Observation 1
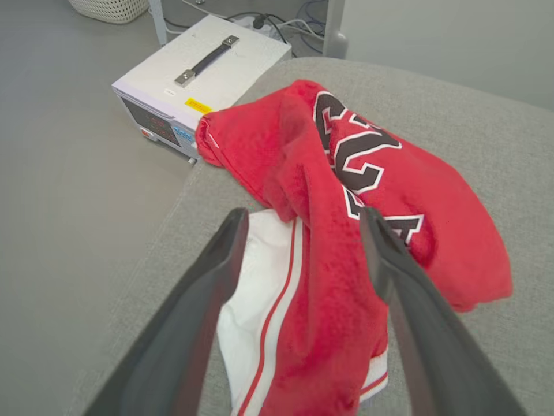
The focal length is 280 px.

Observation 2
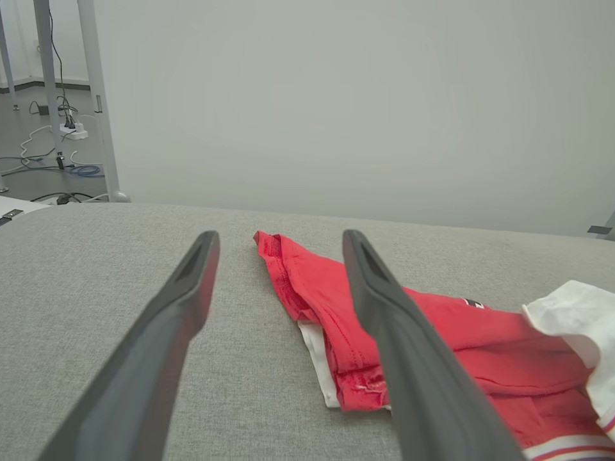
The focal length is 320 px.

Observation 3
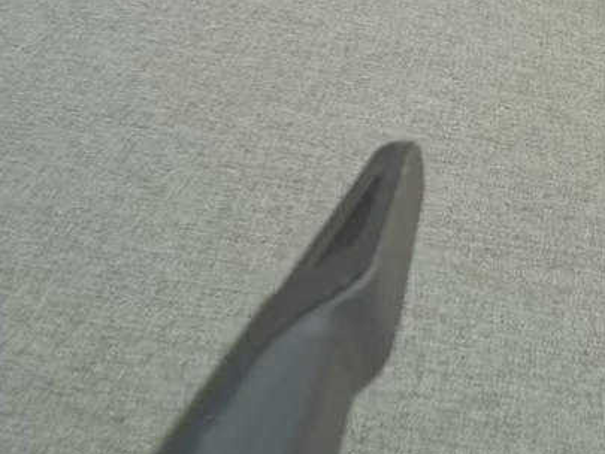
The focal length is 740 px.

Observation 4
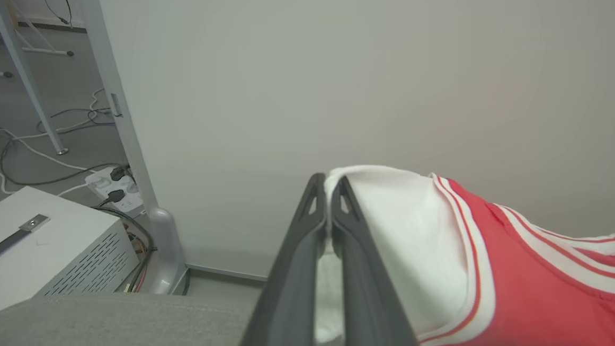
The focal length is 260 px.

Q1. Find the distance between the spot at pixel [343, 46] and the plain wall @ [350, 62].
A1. 1.8 centimeters

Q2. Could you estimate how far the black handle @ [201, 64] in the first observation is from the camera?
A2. 63.0 centimeters

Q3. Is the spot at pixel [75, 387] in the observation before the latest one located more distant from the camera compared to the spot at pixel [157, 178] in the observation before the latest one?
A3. no

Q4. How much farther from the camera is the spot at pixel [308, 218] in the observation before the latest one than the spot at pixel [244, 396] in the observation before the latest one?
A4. 14.8 centimeters

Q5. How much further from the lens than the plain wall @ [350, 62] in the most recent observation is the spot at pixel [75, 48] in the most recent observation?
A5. 157.2 centimeters

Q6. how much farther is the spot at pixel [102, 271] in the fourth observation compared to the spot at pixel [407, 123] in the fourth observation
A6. 22.0 centimeters

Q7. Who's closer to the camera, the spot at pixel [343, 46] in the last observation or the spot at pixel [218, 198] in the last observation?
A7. the spot at pixel [343, 46] in the last observation

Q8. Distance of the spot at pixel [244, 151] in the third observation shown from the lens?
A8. 23.9 centimeters

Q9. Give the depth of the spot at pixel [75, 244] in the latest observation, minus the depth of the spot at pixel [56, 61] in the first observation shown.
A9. -46.8 centimeters

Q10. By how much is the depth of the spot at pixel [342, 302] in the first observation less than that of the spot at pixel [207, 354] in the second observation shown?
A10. 9.3 centimeters

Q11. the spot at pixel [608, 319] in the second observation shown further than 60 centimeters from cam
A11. no

